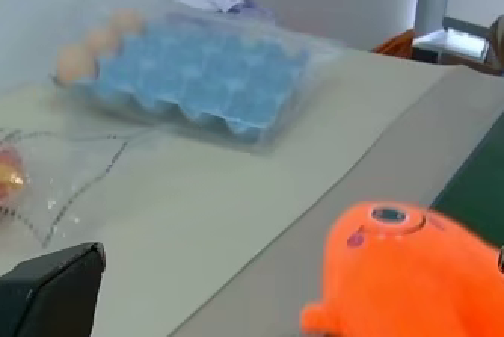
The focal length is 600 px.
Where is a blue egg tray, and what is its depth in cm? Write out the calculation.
Position in the image: (208, 74)
Endpoints: (113, 55), (292, 97)
Apparent span = √((292 - 113)² + (97 - 55)²) = 184 px
Real span ≈ 19.1 cm
Depth = focal length · real span / apparent span = 600 · 19.1 / 184 = 62.3 cm
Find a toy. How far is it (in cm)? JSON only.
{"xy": [417, 307], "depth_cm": 20.3}
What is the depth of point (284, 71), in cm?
59.6
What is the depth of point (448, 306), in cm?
20.5
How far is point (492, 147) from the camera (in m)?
0.390
